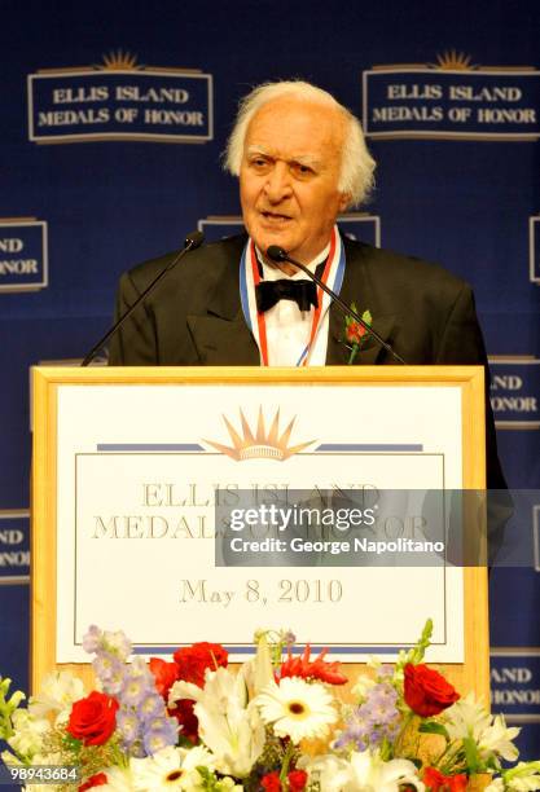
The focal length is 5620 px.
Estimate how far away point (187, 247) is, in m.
7.679
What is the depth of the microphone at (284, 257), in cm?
777.8
